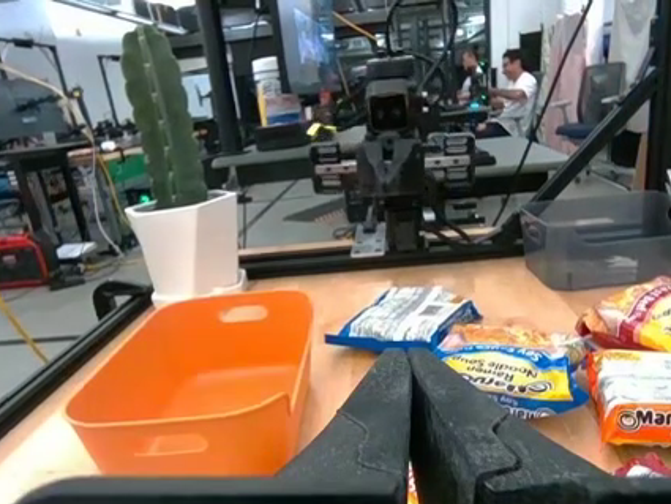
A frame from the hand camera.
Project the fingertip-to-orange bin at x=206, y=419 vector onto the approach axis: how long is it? 0.152 meters.
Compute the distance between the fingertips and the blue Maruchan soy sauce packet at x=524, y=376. The fingertips are 0.298 meters from the blue Maruchan soy sauce packet at x=524, y=376.
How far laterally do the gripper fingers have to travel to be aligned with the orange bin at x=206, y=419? About 0.102 meters to the left, I think.
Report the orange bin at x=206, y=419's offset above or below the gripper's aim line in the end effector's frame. It's 0.114 meters down.
